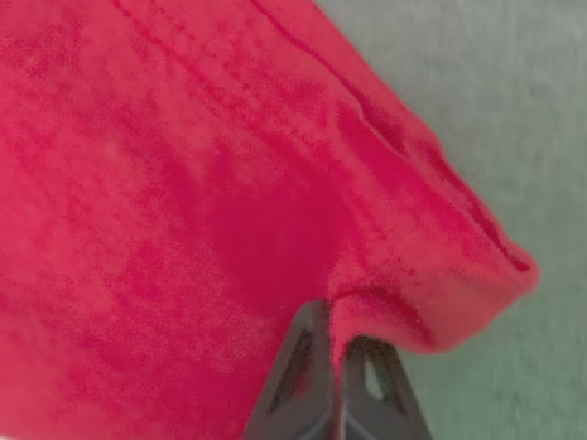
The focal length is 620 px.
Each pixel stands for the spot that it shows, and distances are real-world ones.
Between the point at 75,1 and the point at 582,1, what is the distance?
97 millimetres

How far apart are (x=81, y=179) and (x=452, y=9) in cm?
7.9

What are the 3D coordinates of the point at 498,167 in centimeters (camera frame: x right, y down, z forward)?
(3.9, -1.0, 11.8)

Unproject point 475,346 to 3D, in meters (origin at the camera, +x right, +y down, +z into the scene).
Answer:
(0.036, 0.025, 0.122)

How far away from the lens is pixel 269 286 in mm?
119

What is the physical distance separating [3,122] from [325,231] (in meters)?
0.068

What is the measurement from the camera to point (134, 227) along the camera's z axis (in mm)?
122

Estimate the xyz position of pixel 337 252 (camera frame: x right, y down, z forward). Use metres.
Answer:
(0.008, 0.006, 0.117)

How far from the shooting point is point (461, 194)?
0.117 metres

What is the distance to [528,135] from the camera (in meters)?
0.117

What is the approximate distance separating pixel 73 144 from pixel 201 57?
0.101 feet

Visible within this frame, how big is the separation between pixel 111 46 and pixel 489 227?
81 millimetres

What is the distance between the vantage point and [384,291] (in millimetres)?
113

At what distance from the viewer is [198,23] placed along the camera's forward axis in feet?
0.395

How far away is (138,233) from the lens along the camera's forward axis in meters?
0.121

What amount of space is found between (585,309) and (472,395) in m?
0.027

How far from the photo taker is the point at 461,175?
11.9cm

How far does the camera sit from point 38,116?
0.419ft
